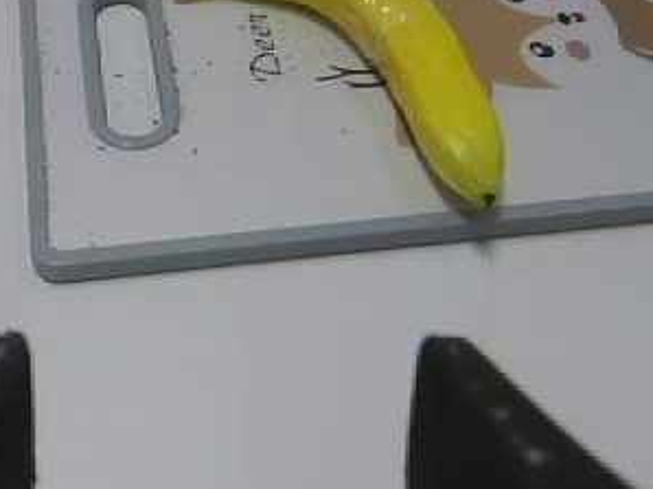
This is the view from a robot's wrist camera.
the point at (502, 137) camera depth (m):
0.478
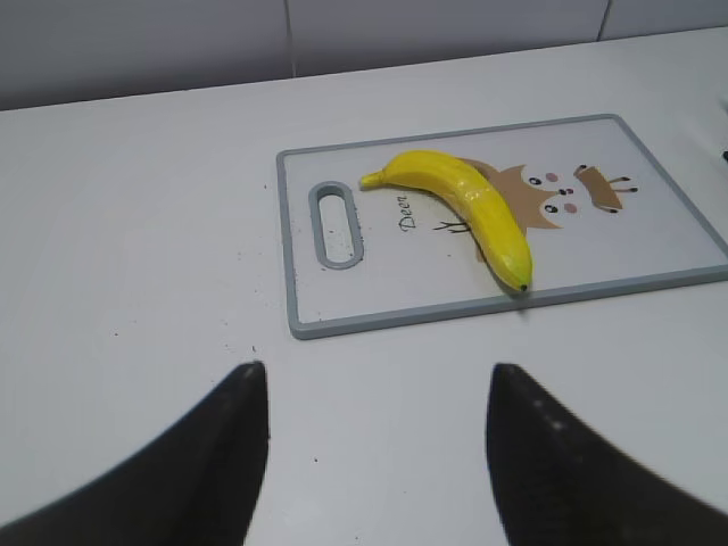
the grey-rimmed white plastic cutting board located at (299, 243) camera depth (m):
0.483
